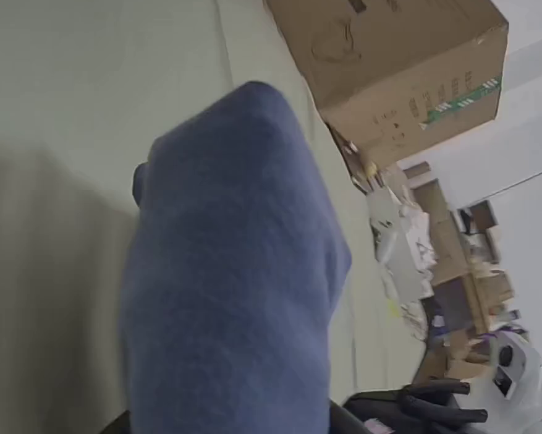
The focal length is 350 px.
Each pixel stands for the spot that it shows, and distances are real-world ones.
the point at x=136, y=100–the point at x=457, y=405 distance - 12.4 inches.
closest between the point at x=136, y=100 and the point at x=89, y=401 - The point at x=89, y=401.
distance from camera to the point at x=36, y=17 - 6.2 inches.
spatial distance the point at x=36, y=17 to the point at x=89, y=401 - 8.4 inches.
more distant: the point at x=457, y=405 or the point at x=451, y=133 - The point at x=451, y=133.
